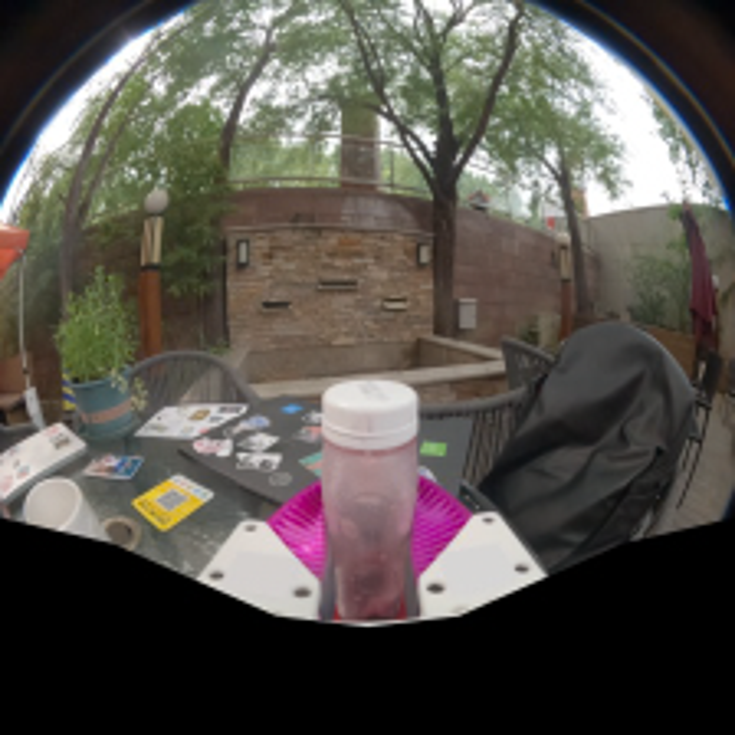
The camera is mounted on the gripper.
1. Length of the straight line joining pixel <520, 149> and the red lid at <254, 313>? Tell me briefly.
I can't find the red lid in this picture.
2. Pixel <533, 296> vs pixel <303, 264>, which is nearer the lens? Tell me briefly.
That would be pixel <303, 264>.
